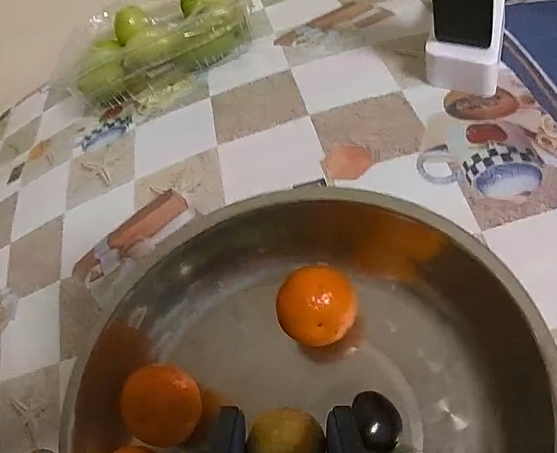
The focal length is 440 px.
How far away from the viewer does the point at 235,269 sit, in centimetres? approx. 23.0 centimetres
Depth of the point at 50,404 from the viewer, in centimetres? approx. 23.3 centimetres
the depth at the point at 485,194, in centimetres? approx. 22.3 centimetres
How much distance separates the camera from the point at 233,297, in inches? approx. 9.0 inches
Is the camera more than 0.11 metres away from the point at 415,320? yes
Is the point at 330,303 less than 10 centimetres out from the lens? no
